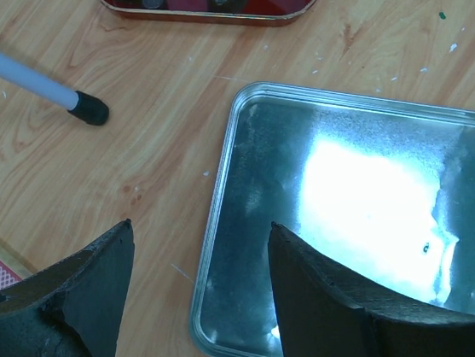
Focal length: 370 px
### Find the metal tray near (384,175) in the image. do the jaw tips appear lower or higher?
lower

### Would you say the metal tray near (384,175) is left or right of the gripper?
right

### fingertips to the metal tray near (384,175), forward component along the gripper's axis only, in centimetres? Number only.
8.0

